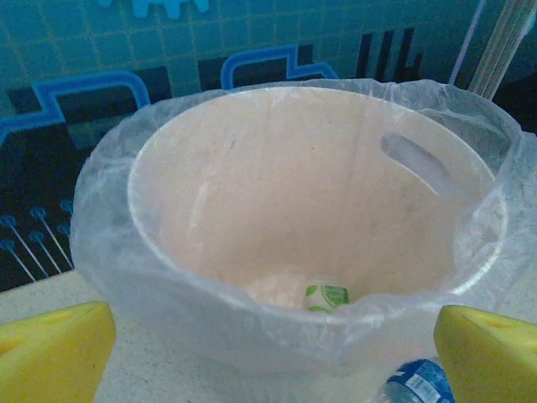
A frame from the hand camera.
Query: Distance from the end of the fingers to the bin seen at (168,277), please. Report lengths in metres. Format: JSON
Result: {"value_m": 0.079}
